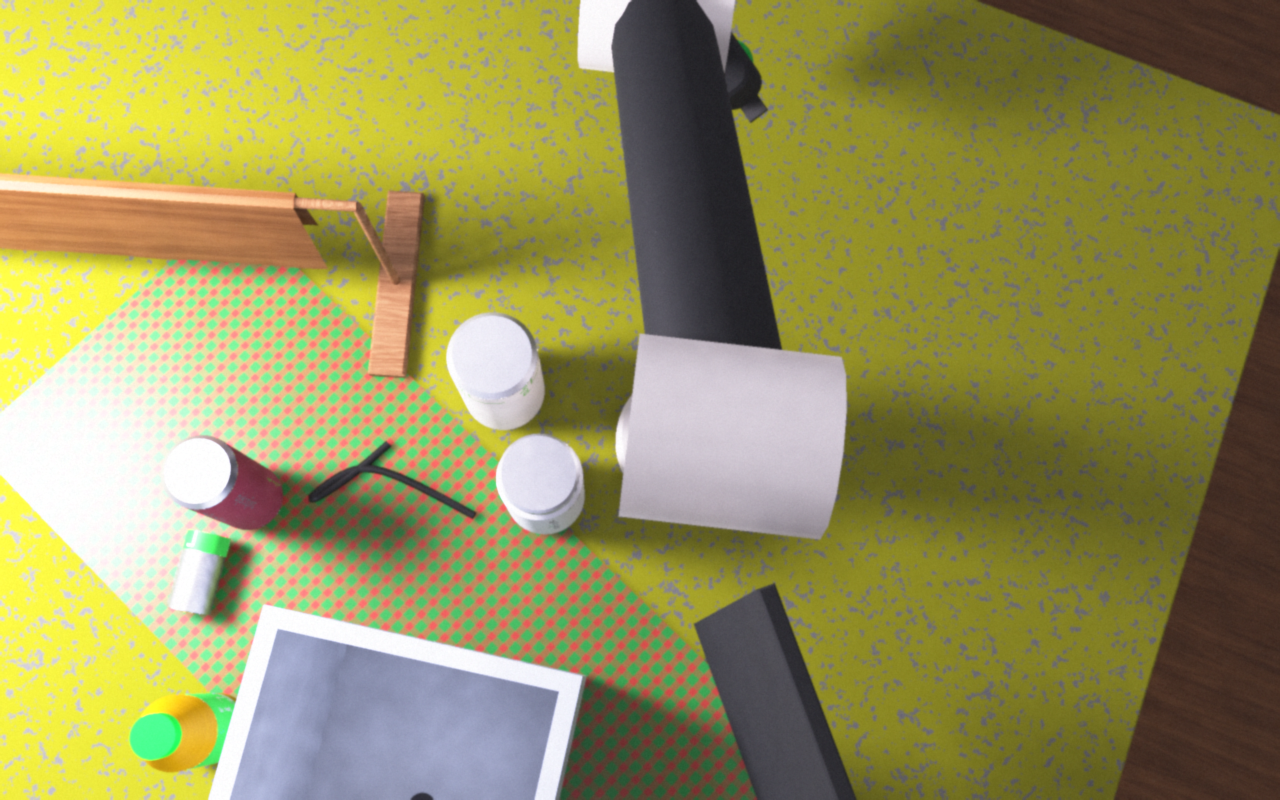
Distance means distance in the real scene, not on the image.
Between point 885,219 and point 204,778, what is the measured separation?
71.4 cm

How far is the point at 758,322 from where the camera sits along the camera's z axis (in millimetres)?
571

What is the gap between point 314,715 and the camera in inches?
35.41

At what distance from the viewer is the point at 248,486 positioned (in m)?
0.887

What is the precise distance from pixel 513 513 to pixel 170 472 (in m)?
0.242

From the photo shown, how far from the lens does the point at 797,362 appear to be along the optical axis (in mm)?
543

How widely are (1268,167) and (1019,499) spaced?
1.250 ft

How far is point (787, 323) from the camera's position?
1.031 meters

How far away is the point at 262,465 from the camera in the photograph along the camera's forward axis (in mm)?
960

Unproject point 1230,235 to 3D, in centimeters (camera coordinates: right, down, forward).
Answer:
(51.2, -14.3, 106.0)

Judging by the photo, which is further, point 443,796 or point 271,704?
point 443,796

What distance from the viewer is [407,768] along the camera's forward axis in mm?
939

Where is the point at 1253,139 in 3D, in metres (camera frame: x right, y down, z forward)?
(0.542, -0.230, 1.081)

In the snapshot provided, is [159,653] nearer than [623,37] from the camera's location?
No

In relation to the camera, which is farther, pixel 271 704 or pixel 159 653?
pixel 159 653

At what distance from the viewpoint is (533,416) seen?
1000 millimetres

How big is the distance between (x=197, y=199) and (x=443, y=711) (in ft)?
1.388

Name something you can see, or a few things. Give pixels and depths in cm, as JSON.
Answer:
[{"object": "jar", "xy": [541, 483], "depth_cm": 87.4}, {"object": "can", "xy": [497, 370], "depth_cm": 88.9}]
